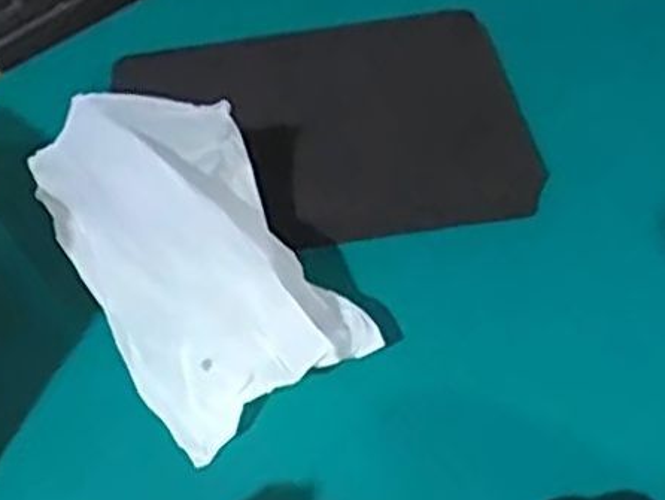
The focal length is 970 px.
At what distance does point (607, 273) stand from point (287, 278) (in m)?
0.17

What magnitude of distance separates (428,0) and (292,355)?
0.47m

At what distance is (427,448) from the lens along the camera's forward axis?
49.2 centimetres

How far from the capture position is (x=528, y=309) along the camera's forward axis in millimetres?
521

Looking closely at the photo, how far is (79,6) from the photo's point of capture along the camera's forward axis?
3.352 feet

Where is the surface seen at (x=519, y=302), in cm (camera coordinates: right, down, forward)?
(10.2, 2.8, 52.6)

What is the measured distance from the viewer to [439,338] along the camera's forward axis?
52.0 cm

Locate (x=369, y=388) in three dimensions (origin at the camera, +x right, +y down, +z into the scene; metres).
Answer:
(0.019, 0.073, 0.512)

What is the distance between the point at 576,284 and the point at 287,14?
442 millimetres

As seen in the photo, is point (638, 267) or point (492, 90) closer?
point (638, 267)

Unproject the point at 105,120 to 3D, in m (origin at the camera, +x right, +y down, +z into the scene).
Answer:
(-0.105, -0.060, 0.449)

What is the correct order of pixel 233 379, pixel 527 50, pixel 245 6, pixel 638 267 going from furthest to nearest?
1. pixel 245 6
2. pixel 527 50
3. pixel 638 267
4. pixel 233 379

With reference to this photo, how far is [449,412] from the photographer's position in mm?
498

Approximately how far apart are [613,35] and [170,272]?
40.8cm

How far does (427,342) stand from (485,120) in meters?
0.17

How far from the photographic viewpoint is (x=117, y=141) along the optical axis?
45.1cm

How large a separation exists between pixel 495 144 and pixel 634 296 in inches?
5.57

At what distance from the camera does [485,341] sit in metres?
0.52

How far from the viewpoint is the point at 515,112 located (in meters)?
0.61

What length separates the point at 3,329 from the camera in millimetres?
584

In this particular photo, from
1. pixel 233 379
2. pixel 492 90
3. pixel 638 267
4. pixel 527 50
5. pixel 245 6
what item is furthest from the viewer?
pixel 245 6

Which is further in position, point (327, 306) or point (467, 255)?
point (467, 255)

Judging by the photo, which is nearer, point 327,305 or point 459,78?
point 327,305
